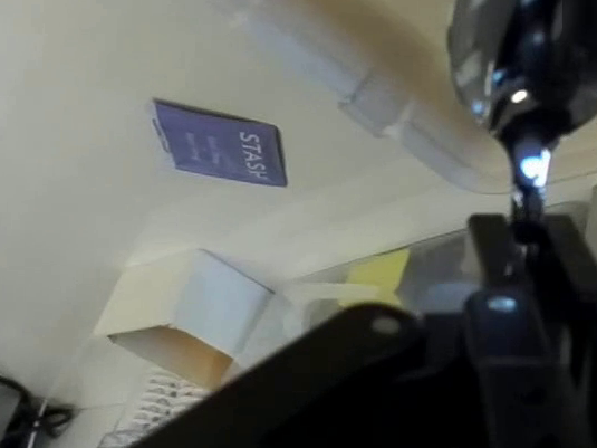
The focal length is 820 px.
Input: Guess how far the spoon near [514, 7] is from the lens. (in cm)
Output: Around 15.2 cm.
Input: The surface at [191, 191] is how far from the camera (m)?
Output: Around 0.550 m.
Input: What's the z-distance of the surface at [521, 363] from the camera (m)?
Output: Around 0.103 m.
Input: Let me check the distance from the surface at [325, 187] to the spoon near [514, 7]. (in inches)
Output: Around 13.3 in.
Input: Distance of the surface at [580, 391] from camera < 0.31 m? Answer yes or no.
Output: Yes.
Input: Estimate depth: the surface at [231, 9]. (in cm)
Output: Around 33.0 cm.
